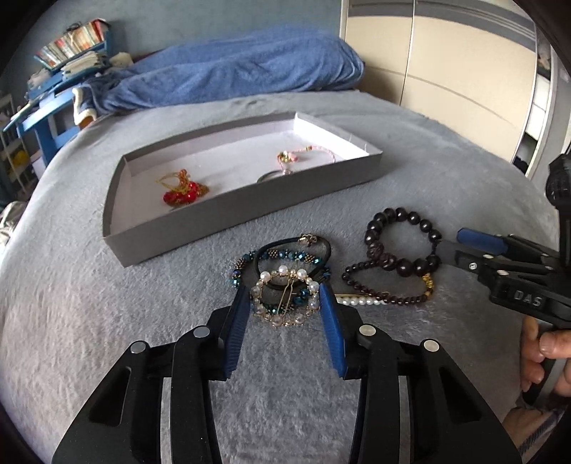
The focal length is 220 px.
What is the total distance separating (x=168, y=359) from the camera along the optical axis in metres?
0.06

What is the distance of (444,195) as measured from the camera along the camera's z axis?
240 mm

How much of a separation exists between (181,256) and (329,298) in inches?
4.66

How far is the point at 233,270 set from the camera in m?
0.15

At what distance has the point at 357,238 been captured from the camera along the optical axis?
178 millimetres

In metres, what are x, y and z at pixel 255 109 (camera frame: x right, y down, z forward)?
(-0.077, -0.322, 0.494)

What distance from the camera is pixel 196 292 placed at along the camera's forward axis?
137 mm

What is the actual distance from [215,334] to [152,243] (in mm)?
106

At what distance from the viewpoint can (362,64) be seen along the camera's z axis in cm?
80.7

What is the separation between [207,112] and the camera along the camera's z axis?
1.584 feet

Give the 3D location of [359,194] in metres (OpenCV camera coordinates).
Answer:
(0.080, -0.044, 0.226)

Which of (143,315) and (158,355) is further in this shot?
(143,315)

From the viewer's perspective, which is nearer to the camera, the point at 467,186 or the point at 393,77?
the point at 467,186

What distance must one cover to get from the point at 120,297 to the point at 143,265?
0.03 meters

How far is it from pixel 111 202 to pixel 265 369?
195 mm

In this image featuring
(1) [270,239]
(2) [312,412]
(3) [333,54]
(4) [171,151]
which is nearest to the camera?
(2) [312,412]

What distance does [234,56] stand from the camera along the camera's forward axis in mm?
752
